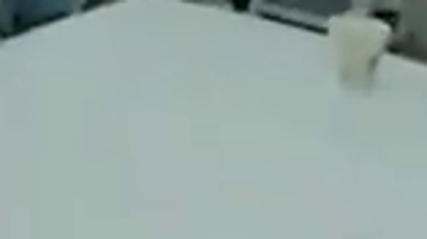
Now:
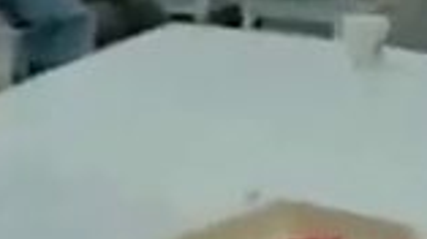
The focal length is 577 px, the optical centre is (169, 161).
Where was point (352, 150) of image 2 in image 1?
[287, 236]
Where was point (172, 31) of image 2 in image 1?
[148, 4]
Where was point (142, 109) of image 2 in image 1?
[44, 128]
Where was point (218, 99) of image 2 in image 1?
[144, 120]
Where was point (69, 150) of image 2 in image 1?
out of view
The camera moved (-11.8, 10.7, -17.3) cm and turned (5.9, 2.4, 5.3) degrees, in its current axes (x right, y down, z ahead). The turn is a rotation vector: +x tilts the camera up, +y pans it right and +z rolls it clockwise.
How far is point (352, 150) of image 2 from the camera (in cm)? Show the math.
Match in image 1: (287, 236)
Lens distortion: too large to triangulate
Depth ≈ 60.5 cm
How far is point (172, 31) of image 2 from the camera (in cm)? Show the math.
Match in image 1: (148, 4)
Lens distortion: too large to triangulate
Depth ≈ 115.2 cm
